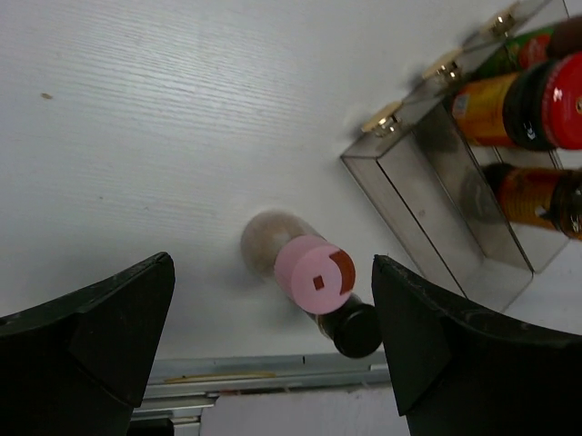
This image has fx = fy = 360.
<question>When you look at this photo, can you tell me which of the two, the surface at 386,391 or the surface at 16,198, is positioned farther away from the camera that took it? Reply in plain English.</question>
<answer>The more distant is the surface at 386,391.</answer>
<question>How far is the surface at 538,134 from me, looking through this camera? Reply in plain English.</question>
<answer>About 248 millimetres.</answer>
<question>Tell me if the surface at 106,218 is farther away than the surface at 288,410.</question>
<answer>No</answer>
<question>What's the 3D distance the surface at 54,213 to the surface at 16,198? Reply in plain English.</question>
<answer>The distance is about 26 millimetres.</answer>
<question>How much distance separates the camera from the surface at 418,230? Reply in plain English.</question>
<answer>Approximately 382 millimetres.</answer>
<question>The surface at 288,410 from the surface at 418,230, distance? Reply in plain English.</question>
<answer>It comes to 230 millimetres.</answer>
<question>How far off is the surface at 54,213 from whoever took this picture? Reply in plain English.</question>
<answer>Somewhere near 267 millimetres.</answer>
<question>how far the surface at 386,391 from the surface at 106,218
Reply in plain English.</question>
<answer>Best guess: 342 millimetres.</answer>
